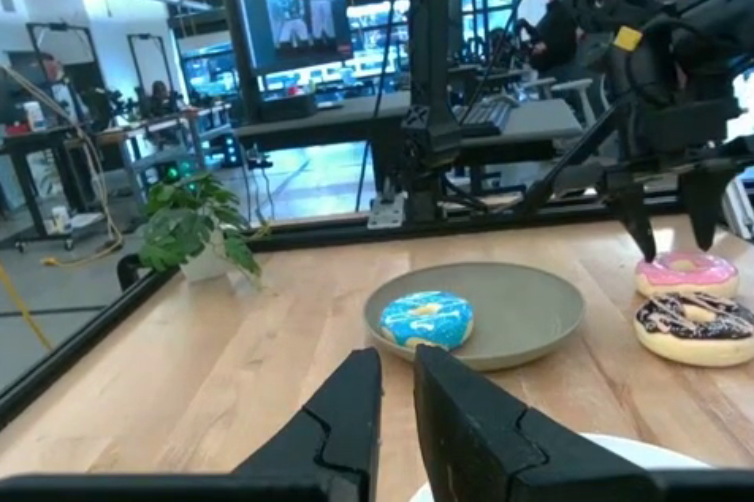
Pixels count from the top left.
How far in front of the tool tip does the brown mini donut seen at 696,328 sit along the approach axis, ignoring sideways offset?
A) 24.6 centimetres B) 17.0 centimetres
A
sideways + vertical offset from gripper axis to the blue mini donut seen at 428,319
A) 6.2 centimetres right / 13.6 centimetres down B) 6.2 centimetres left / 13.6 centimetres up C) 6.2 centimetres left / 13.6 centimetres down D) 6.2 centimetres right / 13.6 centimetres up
A
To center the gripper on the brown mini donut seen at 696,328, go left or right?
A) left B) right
B
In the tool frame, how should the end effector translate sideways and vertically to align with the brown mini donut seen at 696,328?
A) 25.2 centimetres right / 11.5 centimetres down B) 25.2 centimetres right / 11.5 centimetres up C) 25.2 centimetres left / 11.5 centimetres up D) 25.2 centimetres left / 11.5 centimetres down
A
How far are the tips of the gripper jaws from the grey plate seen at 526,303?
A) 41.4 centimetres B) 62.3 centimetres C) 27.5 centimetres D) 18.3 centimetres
A
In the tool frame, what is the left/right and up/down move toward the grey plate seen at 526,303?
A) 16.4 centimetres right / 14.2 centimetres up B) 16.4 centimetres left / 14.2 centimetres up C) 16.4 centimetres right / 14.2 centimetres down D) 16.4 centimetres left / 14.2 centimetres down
C
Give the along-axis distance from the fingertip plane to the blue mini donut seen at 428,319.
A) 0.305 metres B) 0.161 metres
A
